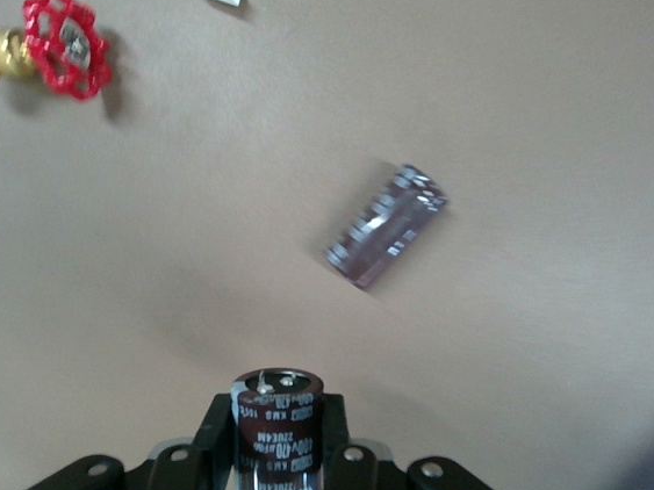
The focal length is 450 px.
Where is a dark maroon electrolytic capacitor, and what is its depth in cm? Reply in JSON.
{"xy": [411, 197], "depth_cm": 21.0}
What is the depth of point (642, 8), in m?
0.217
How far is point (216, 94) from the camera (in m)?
0.246
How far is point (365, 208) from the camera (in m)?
0.242
